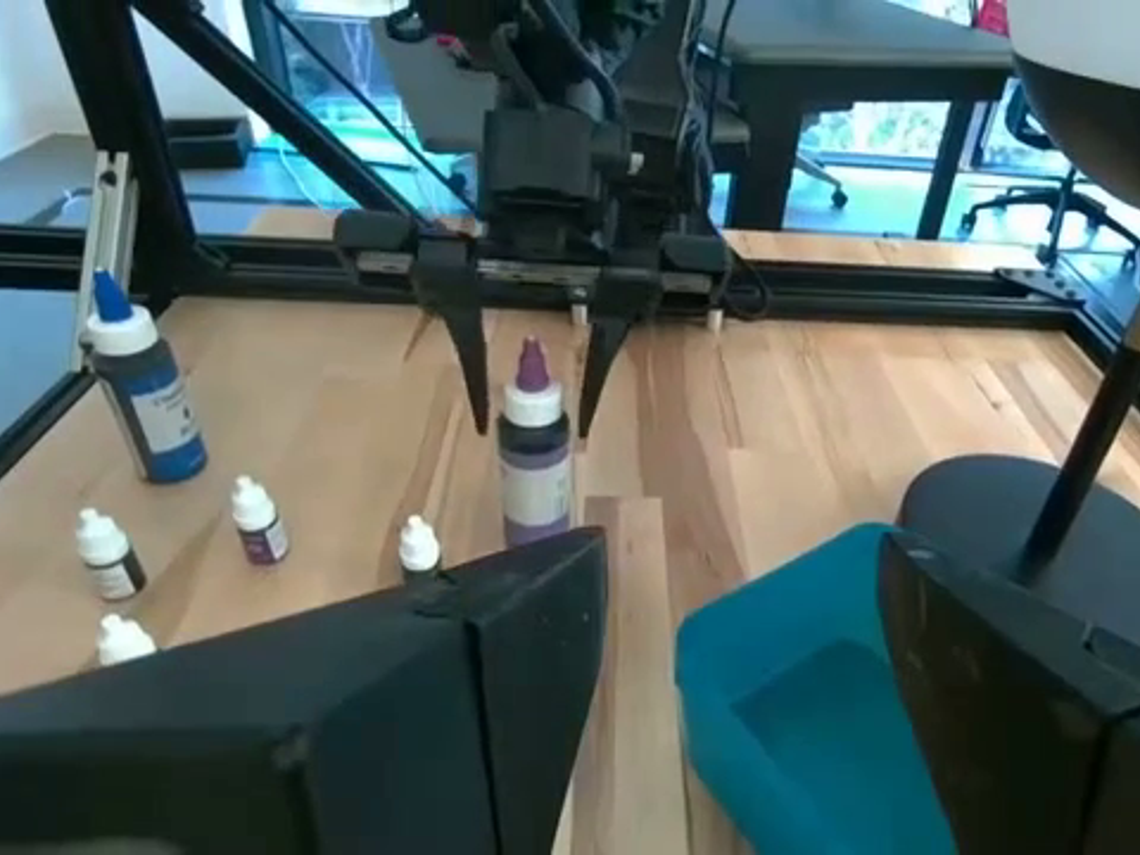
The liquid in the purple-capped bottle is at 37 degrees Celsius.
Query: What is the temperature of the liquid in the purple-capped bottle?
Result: 37 degrees Celsius
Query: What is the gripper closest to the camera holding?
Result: Nothing, its jaws are empty
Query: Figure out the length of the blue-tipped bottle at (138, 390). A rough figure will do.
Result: 109 mm
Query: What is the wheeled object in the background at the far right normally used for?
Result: It is an office chair, used for sitting on at a desk.
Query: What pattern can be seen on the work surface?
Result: It has a wood grain pattern with lighter and darker planks.
